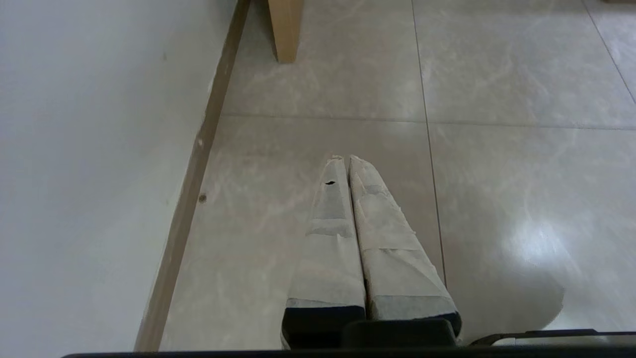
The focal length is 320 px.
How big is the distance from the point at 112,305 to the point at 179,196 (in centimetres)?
27.1

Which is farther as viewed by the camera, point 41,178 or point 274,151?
point 274,151

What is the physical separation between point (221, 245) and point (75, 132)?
395 mm

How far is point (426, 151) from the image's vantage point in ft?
2.85

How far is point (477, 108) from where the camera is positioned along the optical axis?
3.080 ft

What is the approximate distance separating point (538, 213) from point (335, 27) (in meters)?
0.85

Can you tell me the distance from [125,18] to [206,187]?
41.0cm

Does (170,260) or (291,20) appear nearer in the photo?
(170,260)

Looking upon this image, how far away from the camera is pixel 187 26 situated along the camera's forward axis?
29.40 inches

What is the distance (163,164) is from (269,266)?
0.31 metres

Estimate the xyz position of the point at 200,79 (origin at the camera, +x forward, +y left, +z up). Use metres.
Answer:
(0.834, 0.301, 0.272)

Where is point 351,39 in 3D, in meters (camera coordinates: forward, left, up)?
(1.092, -0.111, 0.492)

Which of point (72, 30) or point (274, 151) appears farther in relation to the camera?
point (274, 151)

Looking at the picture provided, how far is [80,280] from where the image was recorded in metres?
0.46

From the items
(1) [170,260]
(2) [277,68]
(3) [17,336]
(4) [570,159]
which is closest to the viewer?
(3) [17,336]

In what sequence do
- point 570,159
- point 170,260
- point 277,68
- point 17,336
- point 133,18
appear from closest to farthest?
point 17,336 → point 133,18 → point 170,260 → point 570,159 → point 277,68

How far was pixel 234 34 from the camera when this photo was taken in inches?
41.45

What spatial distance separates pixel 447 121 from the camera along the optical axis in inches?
36.18

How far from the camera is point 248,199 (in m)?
0.81

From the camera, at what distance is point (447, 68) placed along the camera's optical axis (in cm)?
101.9

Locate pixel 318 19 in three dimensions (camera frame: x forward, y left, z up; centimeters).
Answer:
(114.7, -0.1, 58.7)

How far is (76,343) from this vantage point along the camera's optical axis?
46.2 cm

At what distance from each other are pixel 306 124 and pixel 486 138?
1.627 feet
